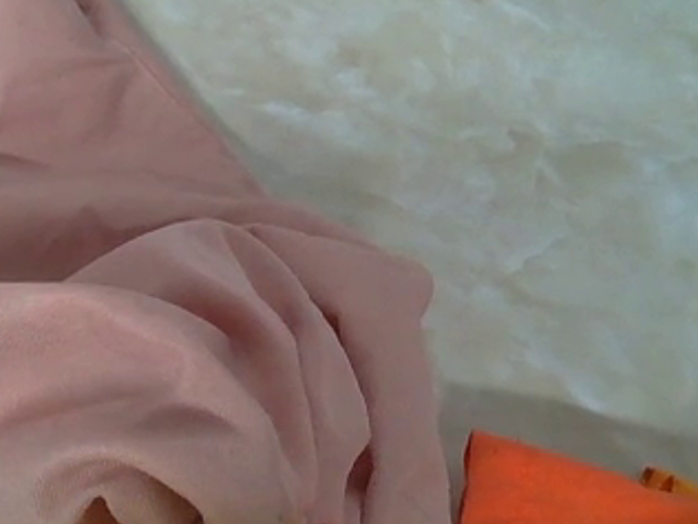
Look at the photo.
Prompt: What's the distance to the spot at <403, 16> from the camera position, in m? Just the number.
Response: 0.375

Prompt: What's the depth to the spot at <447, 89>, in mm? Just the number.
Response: 366

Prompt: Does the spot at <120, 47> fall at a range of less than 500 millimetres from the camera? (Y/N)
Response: Y

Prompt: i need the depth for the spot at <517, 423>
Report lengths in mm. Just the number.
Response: 320

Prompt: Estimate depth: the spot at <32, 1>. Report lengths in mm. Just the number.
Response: 294

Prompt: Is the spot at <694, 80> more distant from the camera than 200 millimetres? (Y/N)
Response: Y

